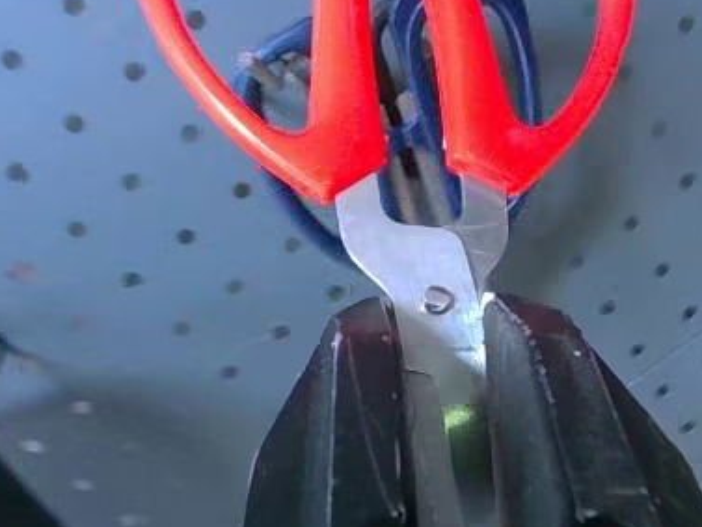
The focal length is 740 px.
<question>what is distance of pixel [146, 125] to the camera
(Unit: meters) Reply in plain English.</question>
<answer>Pixel [146, 125] appears at a camera distance of 0.215 m.</answer>
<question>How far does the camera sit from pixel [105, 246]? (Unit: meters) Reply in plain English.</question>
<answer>Relative to the camera, pixel [105, 246] sits at a depth of 0.231 m.</answer>
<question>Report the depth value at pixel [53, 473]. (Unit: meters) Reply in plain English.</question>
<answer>The image puts pixel [53, 473] at a depth of 0.268 m.</answer>
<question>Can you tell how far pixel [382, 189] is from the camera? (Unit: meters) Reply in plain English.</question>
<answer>Relative to the camera, pixel [382, 189] sits at a depth of 0.105 m.</answer>
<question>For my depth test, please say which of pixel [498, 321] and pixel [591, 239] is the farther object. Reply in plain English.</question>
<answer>Seen from the camera, of pixel [498, 321] and pixel [591, 239] the further one is pixel [591, 239].</answer>
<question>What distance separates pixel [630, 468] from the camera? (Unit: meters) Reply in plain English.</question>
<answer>The depth of pixel [630, 468] is 0.067 m.</answer>
